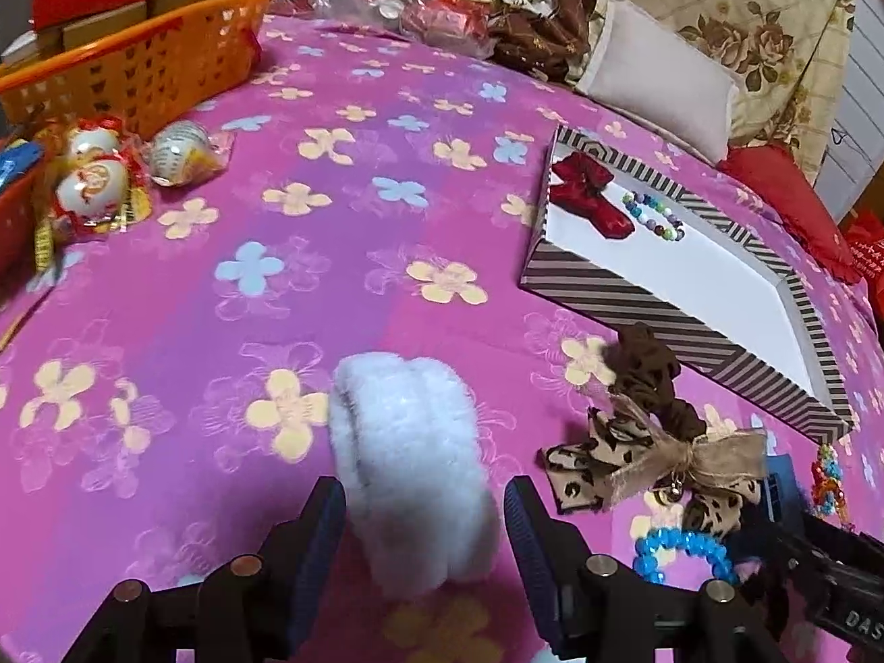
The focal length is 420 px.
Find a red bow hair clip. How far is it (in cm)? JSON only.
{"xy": [585, 177], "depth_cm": 30.5}
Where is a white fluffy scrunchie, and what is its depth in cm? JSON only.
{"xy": [424, 518], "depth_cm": 12.3}
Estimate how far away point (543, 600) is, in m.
0.076
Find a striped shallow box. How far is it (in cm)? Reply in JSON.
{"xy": [555, 275], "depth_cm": 22.1}
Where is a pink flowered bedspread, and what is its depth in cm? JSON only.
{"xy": [150, 425], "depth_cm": 14.9}
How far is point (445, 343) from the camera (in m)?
0.203
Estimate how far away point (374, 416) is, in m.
0.126
